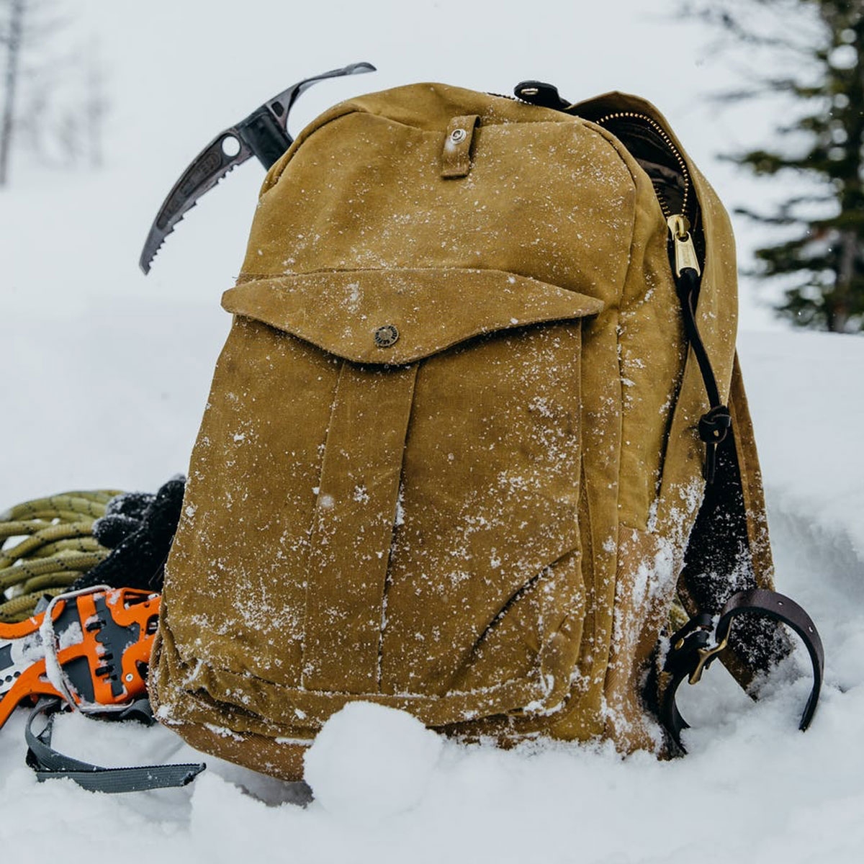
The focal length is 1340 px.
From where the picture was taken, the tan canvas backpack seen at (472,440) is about 31.8 in away.
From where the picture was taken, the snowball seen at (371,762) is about 29.6 in away.
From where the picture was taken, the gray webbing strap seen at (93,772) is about 32.6 in away.
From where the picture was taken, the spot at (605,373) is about 32.3 in away.
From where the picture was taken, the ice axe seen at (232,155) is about 42.4 in away.
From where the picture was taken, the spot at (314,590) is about 31.9 in away.
